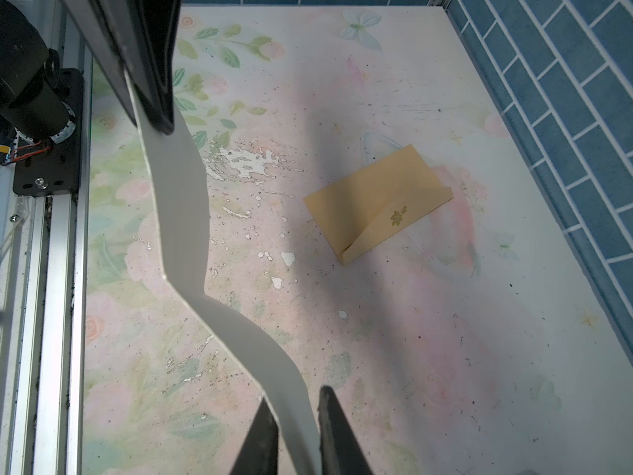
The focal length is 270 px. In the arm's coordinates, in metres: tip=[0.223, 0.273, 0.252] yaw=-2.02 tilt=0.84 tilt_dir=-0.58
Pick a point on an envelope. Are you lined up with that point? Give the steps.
Envelope: at (369, 205)
Spot straight below the gripper: (292, 401)
Error right in the picture ≈ 0.154 m
Error up in the picture ≈ 0.217 m
Picture right, in the arm's axes = (cos(yaw), sin(yaw)) = (cos(-2.02), sin(-2.02)) = (-0.434, -0.901)
Picture up, in the arm's axes = (-sin(yaw), cos(yaw)) = (0.901, -0.434)
Move = error right * picture right + error up * picture up = 0.154 * (-0.434, -0.901) + 0.217 * (0.901, -0.434) = (0.129, -0.233) m
New position = tip + move = (0.223, 0.273) + (0.129, -0.233) = (0.352, 0.040) m
Length of the move = sqrt(0.129^2 + (-0.233)^2) = 0.266 m
Lined up (within 0.02 m)? 0.266 >= 0.02, so no
